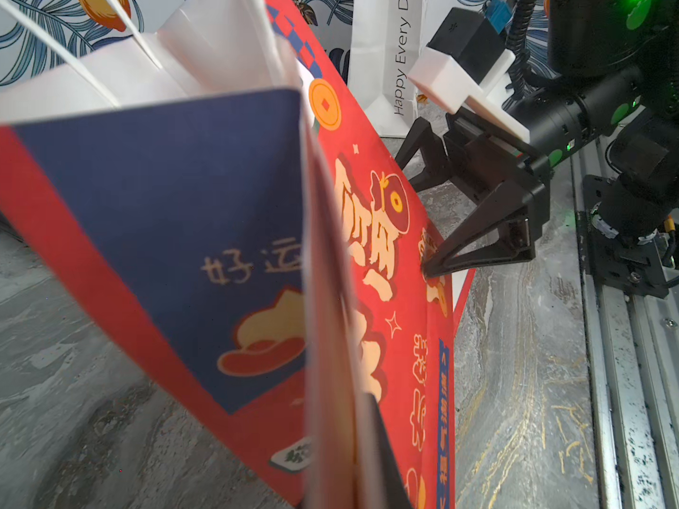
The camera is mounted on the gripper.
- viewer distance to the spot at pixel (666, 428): 26 centimetres
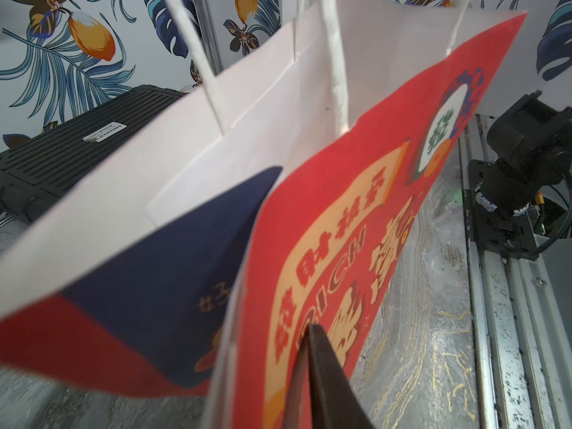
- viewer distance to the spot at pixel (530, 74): 47 centimetres
